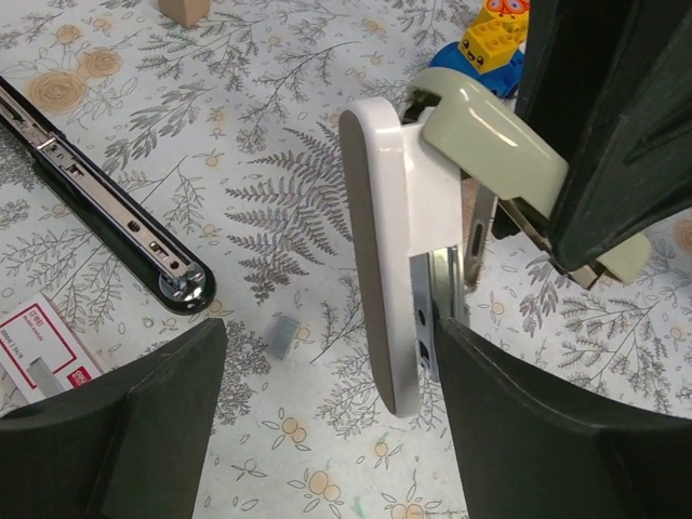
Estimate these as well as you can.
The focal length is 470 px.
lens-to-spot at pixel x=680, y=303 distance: 15 in
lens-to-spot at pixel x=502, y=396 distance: 4 in
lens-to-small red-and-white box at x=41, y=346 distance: 10 in
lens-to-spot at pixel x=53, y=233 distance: 12 in
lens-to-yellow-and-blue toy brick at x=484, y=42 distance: 14 in
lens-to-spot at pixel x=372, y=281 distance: 5 in
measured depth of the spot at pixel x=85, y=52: 14 in
